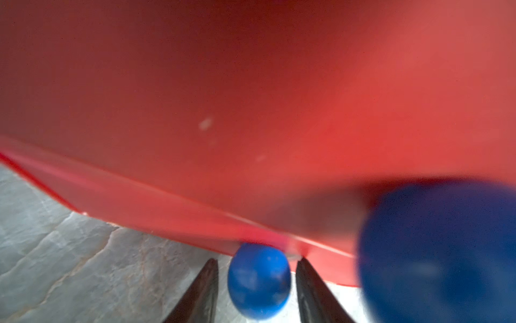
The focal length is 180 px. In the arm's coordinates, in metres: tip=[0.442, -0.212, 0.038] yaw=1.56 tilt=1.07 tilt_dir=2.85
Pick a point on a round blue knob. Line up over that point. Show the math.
Round blue knob: pixel (258, 274)
Going straight down, the gripper lands at: (256, 265)
Error right in the image ≈ -0.008 m
Error up in the image ≈ -0.004 m
Image right, in the arm's axes = (cos(yaw), sin(yaw)) = (cos(1.56), sin(1.56)) = (0.011, 1.000)
Image up, in the arm's axes = (-sin(yaw), cos(yaw)) = (-1.000, 0.011)
Move = error right × image right + error up × image up = -0.008 × (0.011, 1.000) + (-0.004) × (-1.000, 0.011) = (0.004, -0.008) m
Goal = tip + move = (0.442, -0.212) + (0.004, -0.008) = (0.446, -0.220) m
Distance to move = √(0.004² + (-0.008)²) = 0.009 m
Lined up before the move (within 0.02 m)? 0.009 < 0.02, so yes
